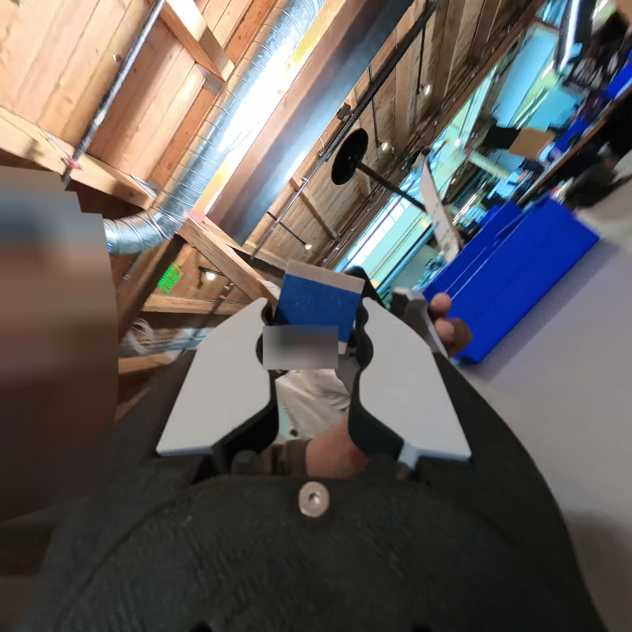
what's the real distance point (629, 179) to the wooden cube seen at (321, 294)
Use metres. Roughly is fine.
0.72 metres
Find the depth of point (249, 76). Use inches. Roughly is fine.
74 inches
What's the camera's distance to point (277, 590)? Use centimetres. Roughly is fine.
4 centimetres
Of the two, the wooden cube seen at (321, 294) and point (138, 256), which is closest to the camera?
the wooden cube seen at (321, 294)
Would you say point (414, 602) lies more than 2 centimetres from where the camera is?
yes
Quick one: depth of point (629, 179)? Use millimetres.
492 millimetres
